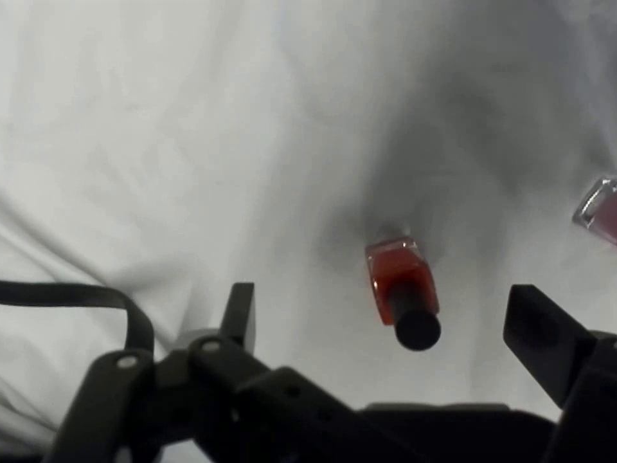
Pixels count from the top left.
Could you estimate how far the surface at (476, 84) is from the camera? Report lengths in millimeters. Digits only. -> 232
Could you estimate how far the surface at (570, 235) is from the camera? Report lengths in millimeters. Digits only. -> 247
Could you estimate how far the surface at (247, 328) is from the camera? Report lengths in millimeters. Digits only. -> 129
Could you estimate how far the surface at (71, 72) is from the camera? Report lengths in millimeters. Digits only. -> 240
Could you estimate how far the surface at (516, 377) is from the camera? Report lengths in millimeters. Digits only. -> 268
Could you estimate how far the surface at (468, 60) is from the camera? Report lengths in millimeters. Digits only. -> 229
